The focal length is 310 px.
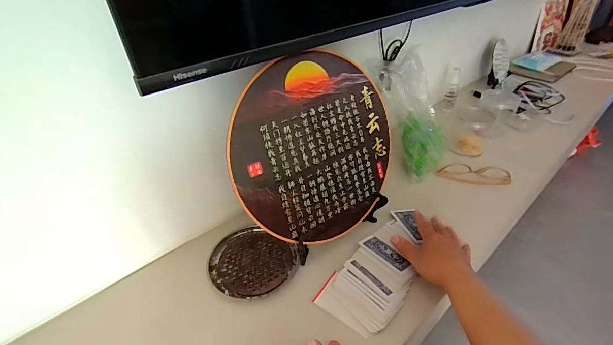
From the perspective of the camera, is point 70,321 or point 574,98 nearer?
point 70,321

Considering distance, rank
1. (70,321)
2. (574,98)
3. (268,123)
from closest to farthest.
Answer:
(268,123) < (70,321) < (574,98)

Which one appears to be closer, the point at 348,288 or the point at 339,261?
the point at 348,288

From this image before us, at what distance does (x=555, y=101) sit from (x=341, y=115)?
1025 mm

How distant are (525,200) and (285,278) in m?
0.90

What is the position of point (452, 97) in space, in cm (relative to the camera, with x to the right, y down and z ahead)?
(46.3, -23.8, 97.4)

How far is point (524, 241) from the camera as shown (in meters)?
1.27

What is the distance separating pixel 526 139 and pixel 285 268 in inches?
33.67

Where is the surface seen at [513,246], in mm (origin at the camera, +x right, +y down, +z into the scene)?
(867, 308, 1291)

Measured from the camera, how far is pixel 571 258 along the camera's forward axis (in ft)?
3.71

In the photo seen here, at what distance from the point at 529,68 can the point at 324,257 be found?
1.34 m

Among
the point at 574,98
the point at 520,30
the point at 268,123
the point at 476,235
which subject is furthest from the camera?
the point at 520,30

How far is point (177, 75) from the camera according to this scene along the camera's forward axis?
315mm

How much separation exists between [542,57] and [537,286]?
0.98 meters

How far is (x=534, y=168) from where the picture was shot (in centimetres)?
98.4

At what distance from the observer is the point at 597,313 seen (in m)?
1.04

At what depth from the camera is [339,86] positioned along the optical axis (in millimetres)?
491

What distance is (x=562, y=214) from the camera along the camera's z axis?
4.421 ft

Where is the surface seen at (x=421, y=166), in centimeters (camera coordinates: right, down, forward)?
(25.6, -1.4, 68.8)

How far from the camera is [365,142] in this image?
53.9 centimetres

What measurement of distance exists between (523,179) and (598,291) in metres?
0.50

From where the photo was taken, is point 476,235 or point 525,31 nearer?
point 476,235

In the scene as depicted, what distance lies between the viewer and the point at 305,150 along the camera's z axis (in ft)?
1.54
